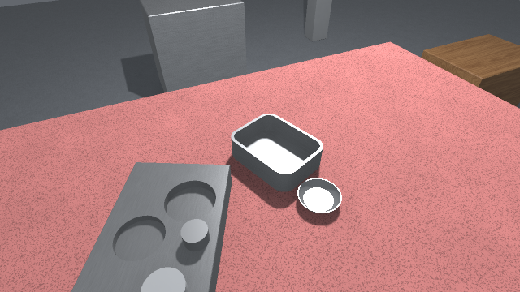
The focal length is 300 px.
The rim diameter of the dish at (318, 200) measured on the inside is 4.8 cm.
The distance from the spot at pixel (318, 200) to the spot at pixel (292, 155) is 8.0 cm.
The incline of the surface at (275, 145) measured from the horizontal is 0 deg.
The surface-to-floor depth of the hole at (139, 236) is 0.8 cm.
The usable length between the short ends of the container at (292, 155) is 9.8 cm.
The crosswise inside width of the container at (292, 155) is 7.3 cm.
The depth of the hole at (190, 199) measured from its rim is 1.1 cm.
